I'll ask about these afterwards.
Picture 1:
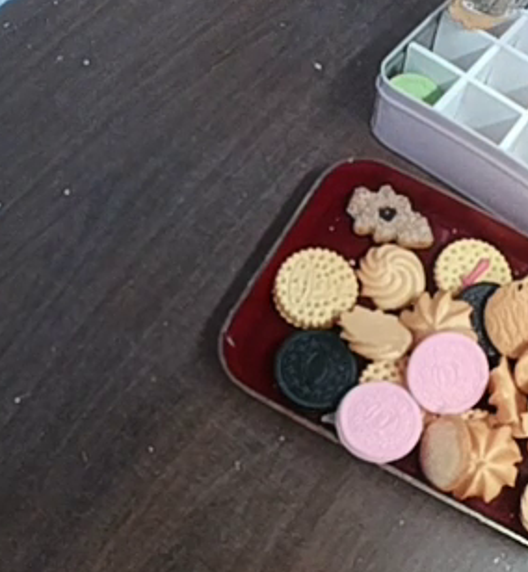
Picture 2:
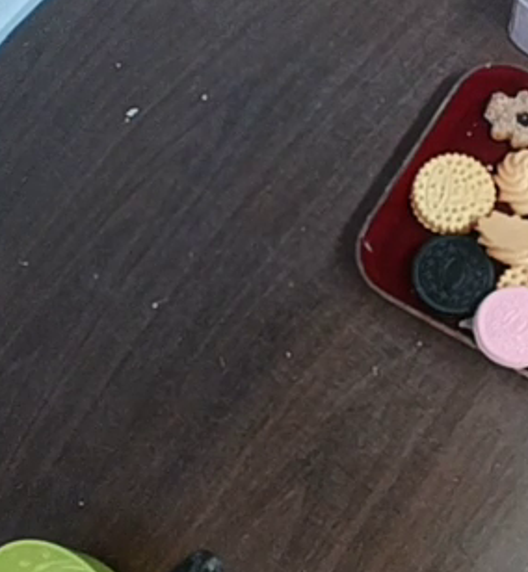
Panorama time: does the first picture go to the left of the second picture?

no

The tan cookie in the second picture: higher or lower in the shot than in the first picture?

higher

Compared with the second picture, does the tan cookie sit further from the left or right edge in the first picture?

right

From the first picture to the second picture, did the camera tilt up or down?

down

